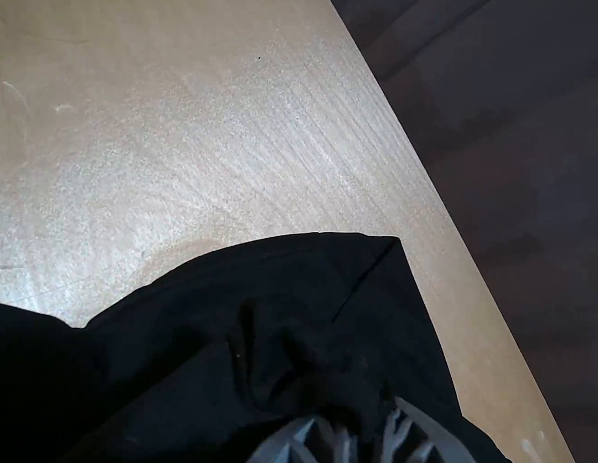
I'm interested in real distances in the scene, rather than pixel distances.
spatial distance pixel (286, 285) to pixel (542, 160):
715 mm
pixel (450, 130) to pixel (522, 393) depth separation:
562 mm
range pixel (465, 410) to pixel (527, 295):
727 mm
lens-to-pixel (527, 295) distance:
880 mm
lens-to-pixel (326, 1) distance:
306 mm
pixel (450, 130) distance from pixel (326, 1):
621 mm
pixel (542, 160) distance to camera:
753 mm
